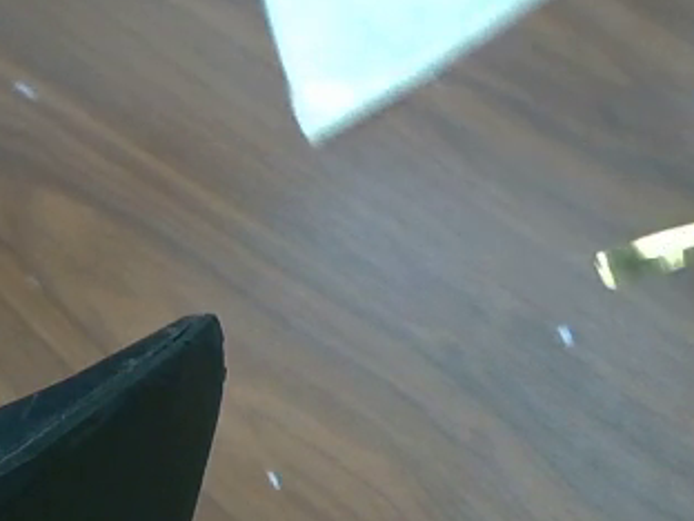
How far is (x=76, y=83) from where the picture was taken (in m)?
0.413

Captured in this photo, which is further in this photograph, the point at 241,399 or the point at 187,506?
the point at 241,399

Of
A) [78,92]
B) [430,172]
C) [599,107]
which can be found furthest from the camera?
[78,92]

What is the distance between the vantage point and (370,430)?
1.148ft

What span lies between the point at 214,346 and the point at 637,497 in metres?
0.207

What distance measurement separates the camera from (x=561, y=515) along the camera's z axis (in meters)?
0.314

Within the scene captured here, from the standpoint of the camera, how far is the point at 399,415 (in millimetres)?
343

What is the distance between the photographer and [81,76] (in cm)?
41.2

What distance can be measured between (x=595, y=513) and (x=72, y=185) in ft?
0.882

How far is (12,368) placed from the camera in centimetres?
44.1

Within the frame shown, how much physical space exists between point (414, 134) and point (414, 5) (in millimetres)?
49

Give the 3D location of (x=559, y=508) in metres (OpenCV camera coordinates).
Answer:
(0.077, 0.090, 0.314)

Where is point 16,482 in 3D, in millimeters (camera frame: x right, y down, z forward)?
(-31, 21, 90)

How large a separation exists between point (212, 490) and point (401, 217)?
14.7cm

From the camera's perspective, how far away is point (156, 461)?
0.125m

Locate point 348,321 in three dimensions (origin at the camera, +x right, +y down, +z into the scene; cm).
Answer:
(0.1, 2.4, 35.2)

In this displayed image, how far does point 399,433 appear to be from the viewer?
0.344 meters

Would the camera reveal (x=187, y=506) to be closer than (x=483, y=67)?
Yes

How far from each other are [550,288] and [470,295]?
31 mm

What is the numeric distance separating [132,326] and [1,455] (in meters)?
0.318

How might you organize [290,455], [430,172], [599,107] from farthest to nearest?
[290,455], [430,172], [599,107]

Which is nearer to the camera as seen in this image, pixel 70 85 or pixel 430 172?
pixel 430 172

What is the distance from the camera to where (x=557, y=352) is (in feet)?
1.022
